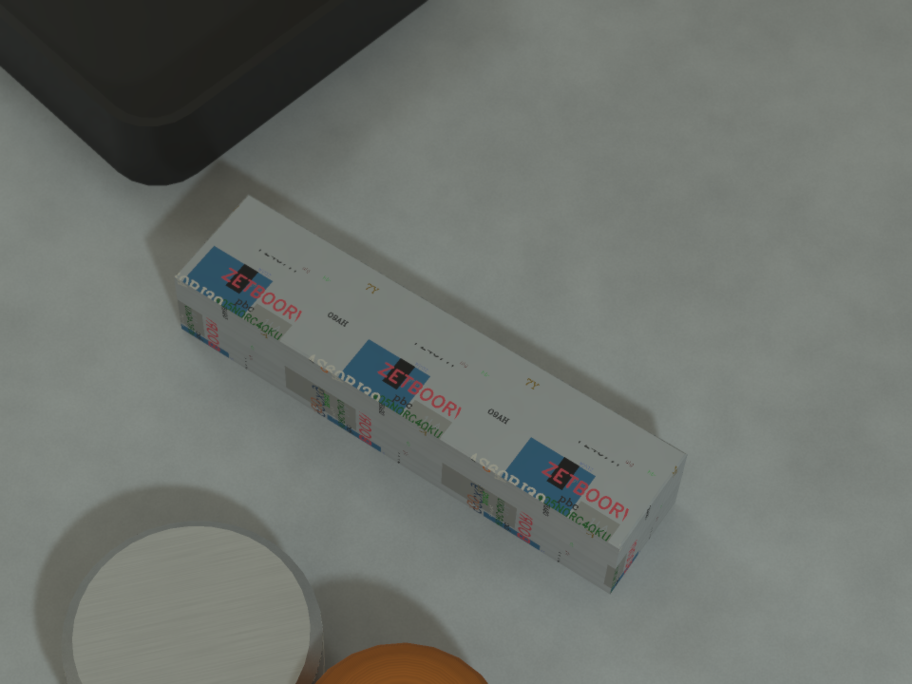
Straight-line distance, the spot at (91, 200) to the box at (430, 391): 17.0 cm.
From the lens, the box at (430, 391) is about 76.1 cm away.
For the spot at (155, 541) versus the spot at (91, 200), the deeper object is the spot at (91, 200).
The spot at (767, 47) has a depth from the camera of 89.2 cm.
